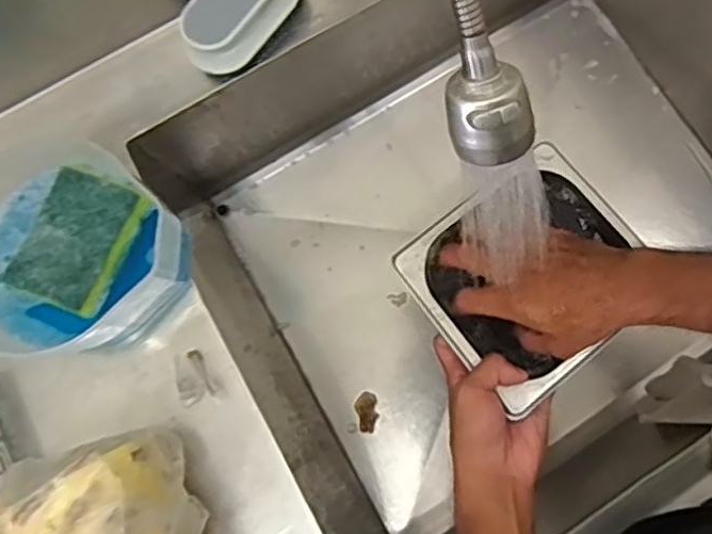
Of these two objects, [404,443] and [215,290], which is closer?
[215,290]

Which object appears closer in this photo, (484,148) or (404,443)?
(484,148)

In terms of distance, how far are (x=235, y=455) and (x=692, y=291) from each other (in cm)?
34.7

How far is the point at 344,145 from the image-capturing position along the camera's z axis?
2.523 ft

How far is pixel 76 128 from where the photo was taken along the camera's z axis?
613mm

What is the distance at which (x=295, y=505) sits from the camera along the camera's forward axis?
0.537m

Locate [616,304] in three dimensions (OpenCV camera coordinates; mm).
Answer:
(185, 25, 478)

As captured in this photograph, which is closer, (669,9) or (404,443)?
(669,9)

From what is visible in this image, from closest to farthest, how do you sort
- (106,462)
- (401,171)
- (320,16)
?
(106,462), (320,16), (401,171)

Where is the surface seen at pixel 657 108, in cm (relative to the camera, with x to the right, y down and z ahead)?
(33.6, -17.7, 71.9)

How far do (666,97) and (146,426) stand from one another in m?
0.604

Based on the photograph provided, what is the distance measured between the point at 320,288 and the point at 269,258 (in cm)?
6.6

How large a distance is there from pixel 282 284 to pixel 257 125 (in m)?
0.176

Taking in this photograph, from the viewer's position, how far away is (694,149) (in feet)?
2.324

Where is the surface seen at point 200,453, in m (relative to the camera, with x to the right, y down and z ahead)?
(-0.111, 0.133, 0.559)

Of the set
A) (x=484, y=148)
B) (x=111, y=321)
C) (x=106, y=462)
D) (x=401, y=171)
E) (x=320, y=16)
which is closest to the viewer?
(x=484, y=148)

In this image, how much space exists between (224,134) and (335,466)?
0.327 meters

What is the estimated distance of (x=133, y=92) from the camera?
1.980 feet

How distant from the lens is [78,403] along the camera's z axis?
57.4 cm

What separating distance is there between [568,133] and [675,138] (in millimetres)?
117

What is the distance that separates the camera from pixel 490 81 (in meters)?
0.369

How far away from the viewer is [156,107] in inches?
24.10

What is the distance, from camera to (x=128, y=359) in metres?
0.564
